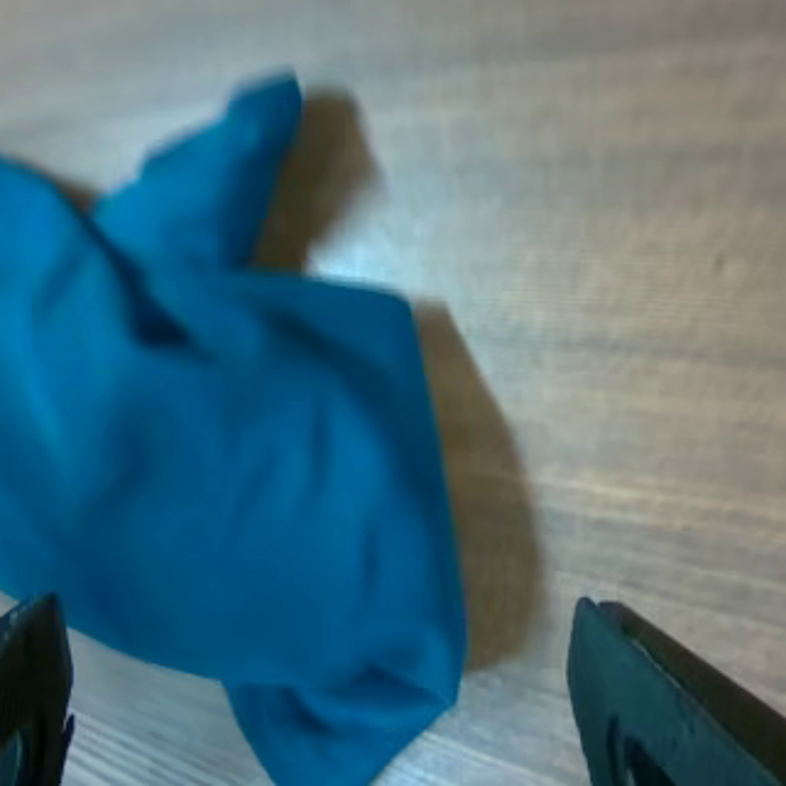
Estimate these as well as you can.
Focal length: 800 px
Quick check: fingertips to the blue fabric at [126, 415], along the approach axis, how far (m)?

approx. 0.179 m

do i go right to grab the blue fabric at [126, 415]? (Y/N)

N

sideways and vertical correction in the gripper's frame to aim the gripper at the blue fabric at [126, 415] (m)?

0.078 m left, 0.072 m down

